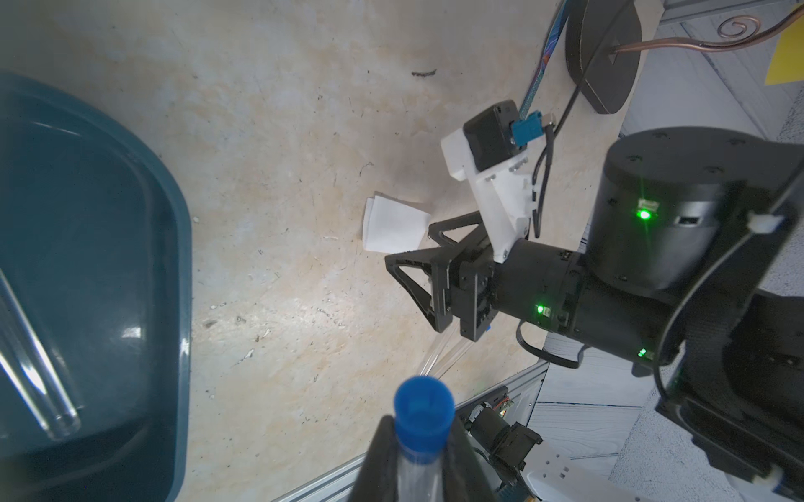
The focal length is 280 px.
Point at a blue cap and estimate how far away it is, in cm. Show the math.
Position in the image: (422, 400)
Edge pixels: (395, 418), (453, 418)
Size in pixels = 453 - 395 = 58 px
Physical size ≈ 1.5 cm
Distance = focal length × physical size / size in pixels = 280 × 1.5 / 58 = 7.2 cm
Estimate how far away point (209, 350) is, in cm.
22.5
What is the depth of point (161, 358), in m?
0.19
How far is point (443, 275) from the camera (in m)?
0.20
